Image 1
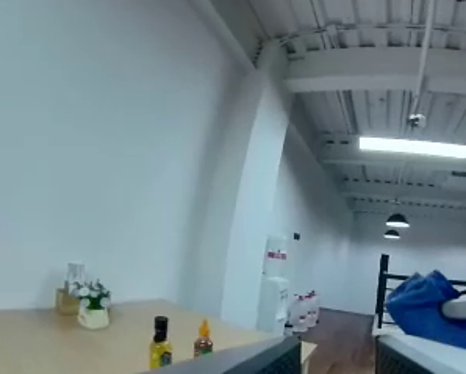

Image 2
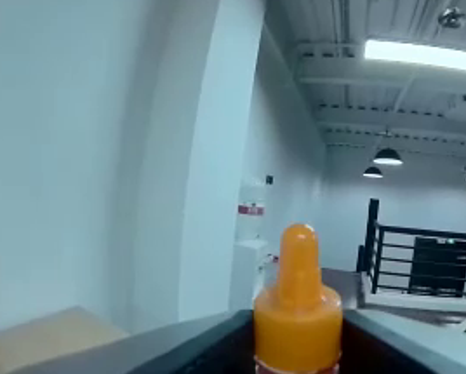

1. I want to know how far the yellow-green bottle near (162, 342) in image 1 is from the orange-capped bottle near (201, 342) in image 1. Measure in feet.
0.5 feet
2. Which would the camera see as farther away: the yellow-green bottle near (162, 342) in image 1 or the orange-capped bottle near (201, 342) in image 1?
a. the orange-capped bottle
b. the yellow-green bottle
a
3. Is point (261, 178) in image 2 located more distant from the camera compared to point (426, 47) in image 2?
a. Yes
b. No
a
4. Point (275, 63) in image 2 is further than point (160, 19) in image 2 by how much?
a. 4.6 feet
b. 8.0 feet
a
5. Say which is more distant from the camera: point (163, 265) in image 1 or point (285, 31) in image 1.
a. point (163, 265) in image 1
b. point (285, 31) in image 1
b
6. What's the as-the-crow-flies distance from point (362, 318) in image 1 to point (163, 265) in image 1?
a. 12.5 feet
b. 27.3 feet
a
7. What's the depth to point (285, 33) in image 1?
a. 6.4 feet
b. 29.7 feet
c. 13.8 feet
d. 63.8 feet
a
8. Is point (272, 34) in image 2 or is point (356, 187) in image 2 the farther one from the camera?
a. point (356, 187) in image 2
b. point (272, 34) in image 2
a
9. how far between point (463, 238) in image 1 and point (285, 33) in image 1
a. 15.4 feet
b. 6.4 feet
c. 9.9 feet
a
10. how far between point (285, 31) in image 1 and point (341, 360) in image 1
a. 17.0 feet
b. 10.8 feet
b
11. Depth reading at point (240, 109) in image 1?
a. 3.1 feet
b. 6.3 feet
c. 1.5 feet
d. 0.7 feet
b
